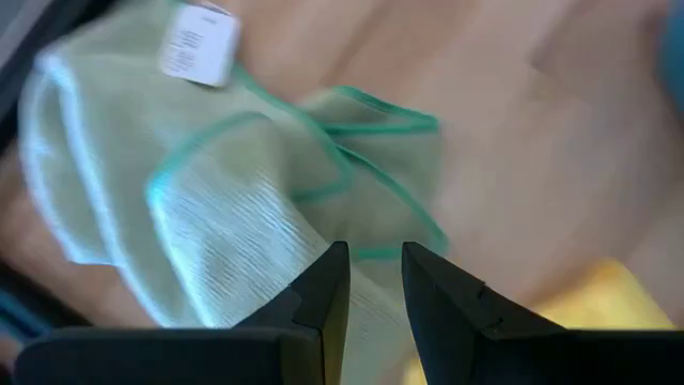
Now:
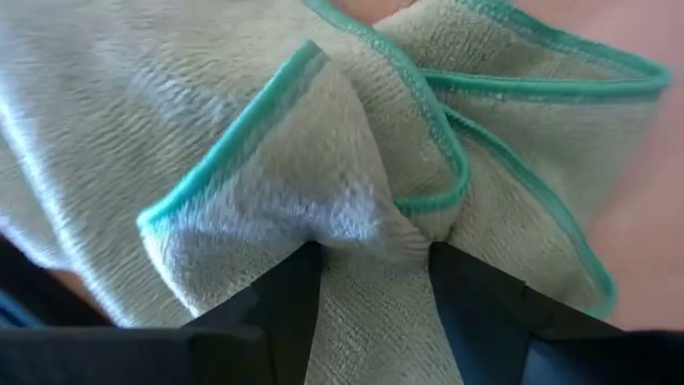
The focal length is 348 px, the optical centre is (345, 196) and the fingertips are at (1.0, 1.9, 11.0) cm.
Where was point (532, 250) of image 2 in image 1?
[396, 216]
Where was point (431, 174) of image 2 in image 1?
[329, 176]
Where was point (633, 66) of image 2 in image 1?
[420, 117]
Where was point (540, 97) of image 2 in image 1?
[379, 134]
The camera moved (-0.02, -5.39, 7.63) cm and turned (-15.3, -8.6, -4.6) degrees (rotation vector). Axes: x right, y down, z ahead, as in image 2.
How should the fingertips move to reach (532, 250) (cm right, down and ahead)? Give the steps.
Same point in image 1: (396, 216)
Lens distortion: small
Corrected for the turn = (396, 216) rotated by (15.3, 8.6, 4.6) degrees = (455, 127)
Disparity in y = 127 - 250 = -123 px
Pixels from centre = 127 - 196 = -69 px
Depth = (focal length * move down - pixels from centre * move ahead) / disparity = (348 * (-5.39) - (-69) * 7.63) / (-123) = (-1875.72 - (-526.47)) / (-123) = -1349.25 / (-123) = 11.0 cm
Right of the camera = (x - centre x) * depth / focal length = (532 - 345) * 11.0 / 348 = 5.9 cm
Down from the camera = (y - centre y) * depth / focal length = (250 - 196) * 11.0 / 348 = 1.7 cm
From the fingertips = (right, down, depth) - fingertips = (5.9, 1.7, 11.0) - (1.0, 1.9, 11.0) = (4.9, -0.2, 0.0) cm
Is that point where the fingertips would close? maybe
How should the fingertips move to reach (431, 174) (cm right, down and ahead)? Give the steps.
Same point in image 1: (329, 176)
Lens distortion: small
Corrected for the turn = (329, 176) rotated by (15.3, 8.6, 4.6) degrees = (388, 79)
Disparity in y = 79 - 174 = -95 px
Pixels from centre = 79 - 196 = -117 px
Depth = (focal length * move down - pixels from centre * move ahead) / disparity = (348 * (-5.39) - (-117) * 7.63) / (-95) = (-1875.72 - (-892.71)) / (-95) = -983.01 / (-95) = 10.3 cm
Right of the camera = (x - centre x) * depth / focal length = (431 - 345) * 10.3 / 348 = 2.5 cm
Down from the camera = (y - centre y) * depth / focal length = (174 - 196) * 10.3 / 348 = -0.7 cm
From the fingertips = (right, down, depth) - fingertips = (2.5, -0.7, 10.3) - (1.0, 1.9, 11.0) = (1.5, -2.6, -0.7) cm
Is that point where the fingertips would close? no
